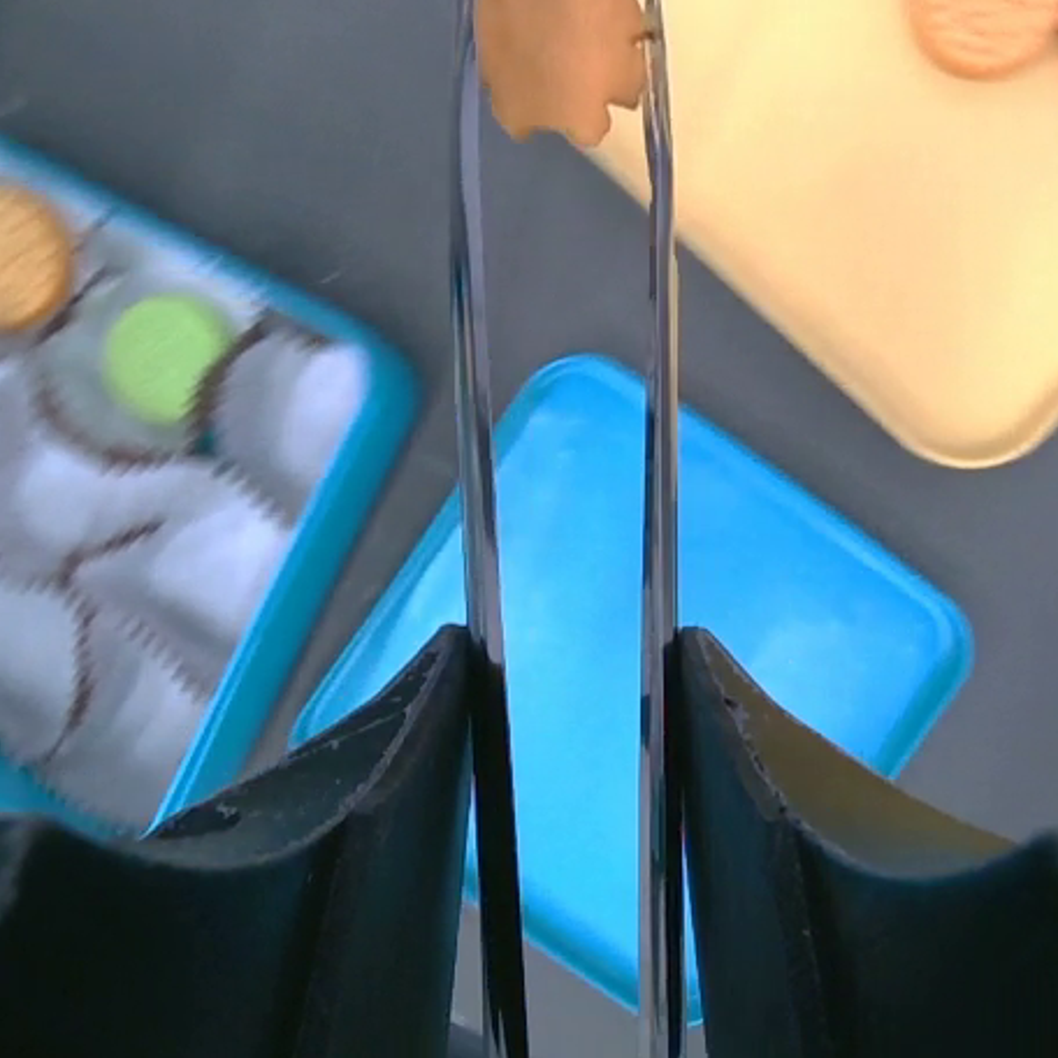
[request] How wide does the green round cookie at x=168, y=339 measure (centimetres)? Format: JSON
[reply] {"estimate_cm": 3.5}
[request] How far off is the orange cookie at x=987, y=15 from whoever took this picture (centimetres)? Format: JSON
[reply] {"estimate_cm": 30.6}
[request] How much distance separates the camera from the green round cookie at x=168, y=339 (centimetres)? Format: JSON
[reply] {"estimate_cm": 30.2}
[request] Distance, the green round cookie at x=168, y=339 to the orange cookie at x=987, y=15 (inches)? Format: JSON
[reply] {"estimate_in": 11.7}
